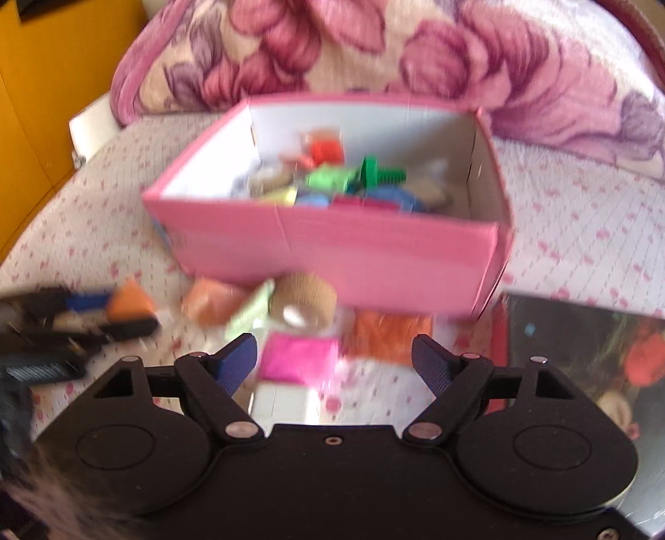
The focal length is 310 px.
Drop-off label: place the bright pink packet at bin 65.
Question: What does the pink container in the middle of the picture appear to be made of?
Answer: Cardboard

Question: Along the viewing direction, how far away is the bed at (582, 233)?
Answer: 27.8 cm

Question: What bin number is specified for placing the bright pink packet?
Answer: Bin 65

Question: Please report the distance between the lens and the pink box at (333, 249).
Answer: 20.1 cm

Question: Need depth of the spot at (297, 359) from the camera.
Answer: 21.6 cm

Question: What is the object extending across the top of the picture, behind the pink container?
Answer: It is a blanket or quilt with a pink and purple floral pattern.

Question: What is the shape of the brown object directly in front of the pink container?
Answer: A ring or short cylinder

